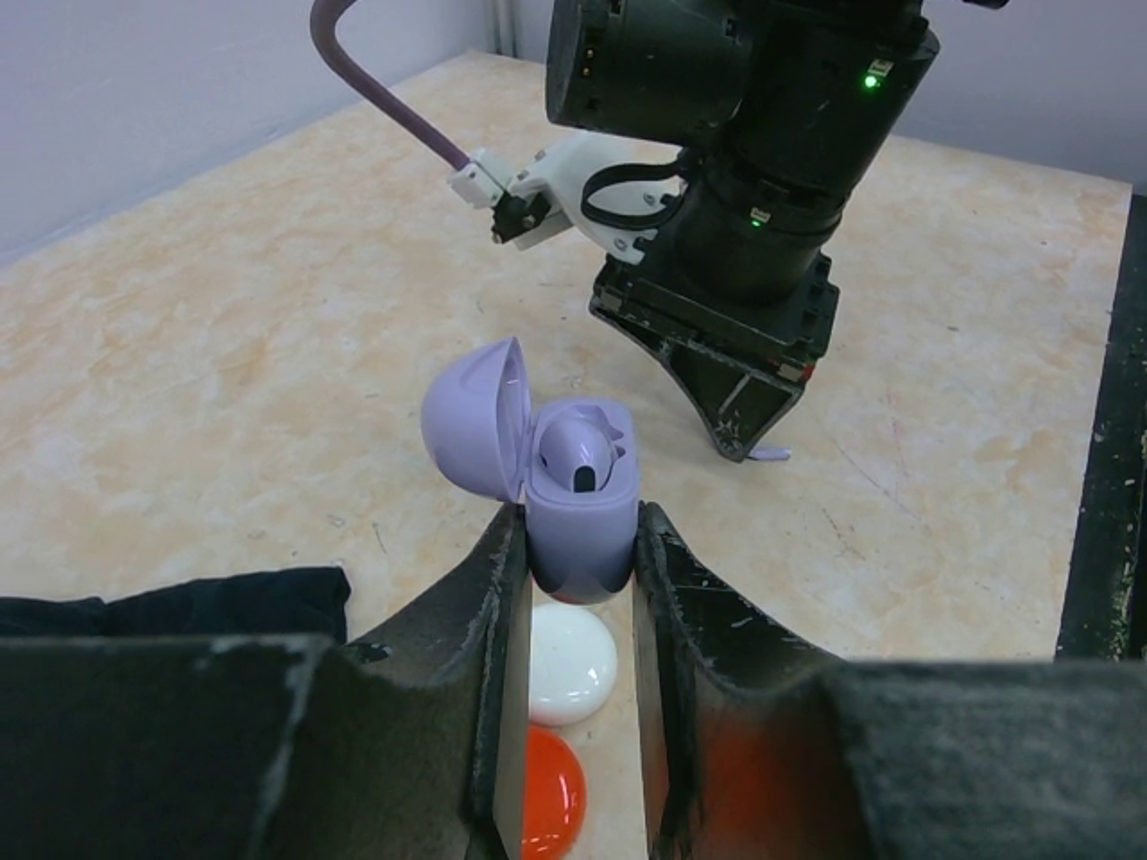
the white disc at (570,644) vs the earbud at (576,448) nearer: earbud
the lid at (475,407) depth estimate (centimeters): 11.7
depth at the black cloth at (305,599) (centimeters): 28.3
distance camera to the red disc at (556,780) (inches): 9.5
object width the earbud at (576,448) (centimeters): 1.4
